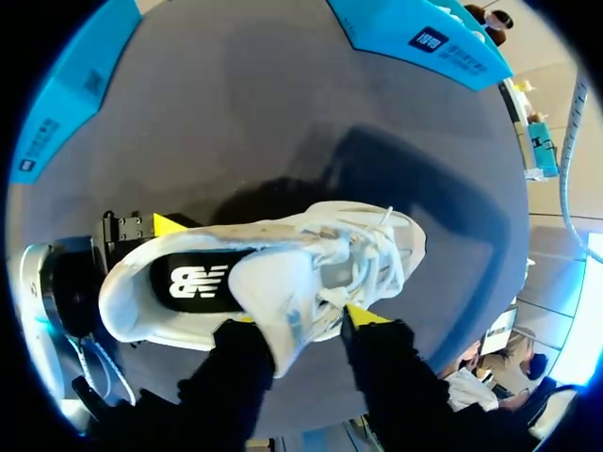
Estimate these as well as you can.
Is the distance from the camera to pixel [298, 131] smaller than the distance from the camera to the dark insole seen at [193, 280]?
No.
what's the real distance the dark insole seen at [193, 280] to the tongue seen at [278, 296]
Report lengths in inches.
~3.7 in
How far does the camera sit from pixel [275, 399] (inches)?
It's about 8.5 in away.
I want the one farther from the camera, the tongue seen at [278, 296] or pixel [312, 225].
Pixel [312, 225], by depth.
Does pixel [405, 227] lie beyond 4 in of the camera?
Yes.
